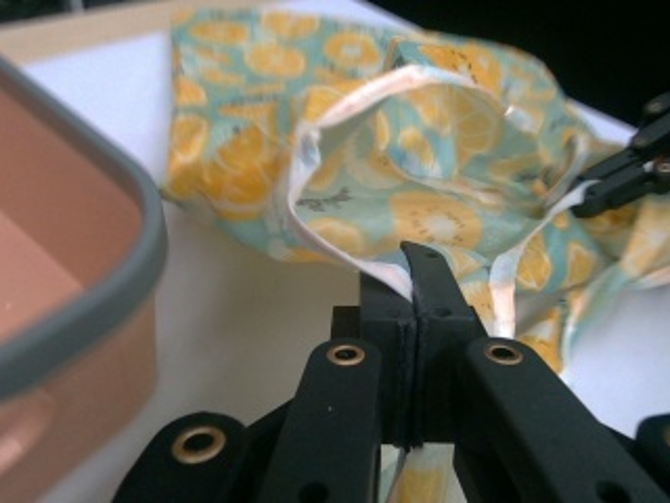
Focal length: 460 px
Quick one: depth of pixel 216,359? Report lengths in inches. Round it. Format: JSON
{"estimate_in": 8}
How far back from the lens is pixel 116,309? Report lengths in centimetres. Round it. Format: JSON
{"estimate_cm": 11}
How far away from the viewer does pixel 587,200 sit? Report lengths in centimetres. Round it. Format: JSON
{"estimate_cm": 24}
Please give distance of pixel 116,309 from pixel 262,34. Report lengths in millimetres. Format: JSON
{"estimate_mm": 324}
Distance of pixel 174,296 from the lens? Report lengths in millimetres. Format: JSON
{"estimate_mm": 213}
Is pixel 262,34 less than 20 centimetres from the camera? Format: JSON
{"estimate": false}
